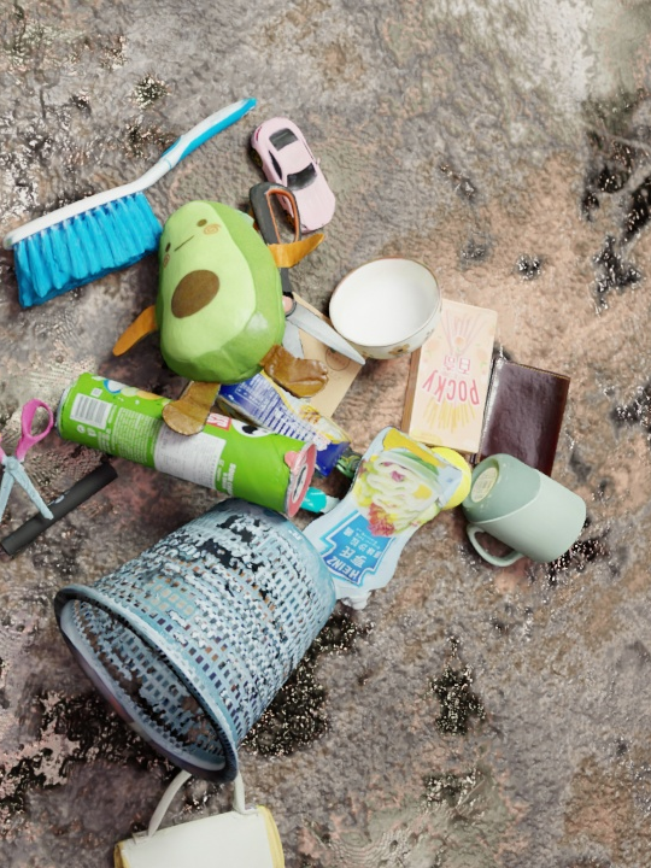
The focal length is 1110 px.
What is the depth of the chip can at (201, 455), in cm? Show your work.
Edge pixels: (62, 397), (310, 484)
Real size across the line of sight: about 24.3 cm
Size in pixels = sqrt((310 - 62)^2 + (484 - 397)^2) = 263 px
Depth = focal length * real size / size in pixels = 1110 * 24.3 / 263 = 102.6 cm
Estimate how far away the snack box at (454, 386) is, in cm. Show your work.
Edge pixels: (460, 302), (438, 446)
Real size across the line of sight: about 15.6 cm
Size in pixels = sqrt((460 - 438)^2 + (446 - 302)^2) = 146 px
Depth = focal length * real size / size in pixels = 1110 * 15.6 / 146 = 118.6 cm
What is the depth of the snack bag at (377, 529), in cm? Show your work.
Edge pixels: (461, 459), (337, 598)
Real size across the line of sight: about 18.8 cm
Size in pixels = sqrt((461 - 337)^2 + (598 - 459)^2) = 186 px
Depth = focal length * real size / size in pixels = 1110 * 18.8 / 186 = 112.2 cm
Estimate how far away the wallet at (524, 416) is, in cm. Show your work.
Edge pixels: (504, 359), (482, 459)
Real size across the line of sight: about 11.3 cm
Size in pixels = sqrt((504 - 482)^2 + (459 - 359)^2) = 102 px
Depth = focal length * real size / size in pixels = 1110 * 11.3 / 102 = 123.0 cm
